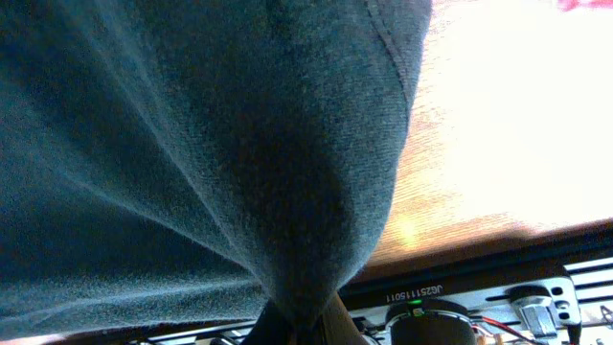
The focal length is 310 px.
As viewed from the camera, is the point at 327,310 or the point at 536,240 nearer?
the point at 327,310

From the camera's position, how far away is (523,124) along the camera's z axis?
0.528ft

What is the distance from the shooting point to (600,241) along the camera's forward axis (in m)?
0.198

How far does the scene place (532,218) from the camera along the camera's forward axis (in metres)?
0.202

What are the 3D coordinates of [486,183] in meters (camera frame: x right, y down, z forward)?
(0.112, 0.007, 0.189)

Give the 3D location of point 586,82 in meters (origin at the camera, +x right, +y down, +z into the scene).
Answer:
(0.132, -0.041, 0.144)

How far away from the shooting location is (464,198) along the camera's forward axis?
0.655 ft

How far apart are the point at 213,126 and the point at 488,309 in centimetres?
23.4

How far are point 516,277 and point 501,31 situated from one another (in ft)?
0.533

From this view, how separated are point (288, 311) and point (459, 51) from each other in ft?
0.451

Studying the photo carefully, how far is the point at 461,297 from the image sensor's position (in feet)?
0.731

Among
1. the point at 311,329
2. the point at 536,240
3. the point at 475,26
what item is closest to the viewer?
the point at 311,329

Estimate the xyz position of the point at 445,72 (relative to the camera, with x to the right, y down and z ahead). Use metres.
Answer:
(0.069, -0.048, 0.150)

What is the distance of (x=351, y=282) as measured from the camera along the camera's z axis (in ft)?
0.917

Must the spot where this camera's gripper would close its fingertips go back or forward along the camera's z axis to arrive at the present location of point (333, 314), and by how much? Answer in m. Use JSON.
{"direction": "back", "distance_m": 0.031}

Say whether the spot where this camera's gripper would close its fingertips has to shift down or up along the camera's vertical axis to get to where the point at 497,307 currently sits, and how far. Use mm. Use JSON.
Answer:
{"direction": "down", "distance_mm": 64}

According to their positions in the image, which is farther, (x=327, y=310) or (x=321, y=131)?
(x=321, y=131)

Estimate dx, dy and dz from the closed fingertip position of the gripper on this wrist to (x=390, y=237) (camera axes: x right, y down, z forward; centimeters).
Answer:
(6.5, 1.4, 13.8)

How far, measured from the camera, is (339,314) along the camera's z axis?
64 mm

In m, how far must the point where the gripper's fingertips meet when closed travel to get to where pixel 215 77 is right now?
0.078

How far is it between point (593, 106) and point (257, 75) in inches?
6.42

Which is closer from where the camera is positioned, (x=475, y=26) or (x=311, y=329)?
(x=311, y=329)

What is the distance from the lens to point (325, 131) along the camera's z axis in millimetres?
107

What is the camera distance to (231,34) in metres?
0.110

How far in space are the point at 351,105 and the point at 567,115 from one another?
4.96 inches

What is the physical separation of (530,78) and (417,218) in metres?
0.108

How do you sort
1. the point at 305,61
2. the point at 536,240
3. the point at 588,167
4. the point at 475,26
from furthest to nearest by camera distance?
the point at 536,240 > the point at 588,167 > the point at 475,26 > the point at 305,61
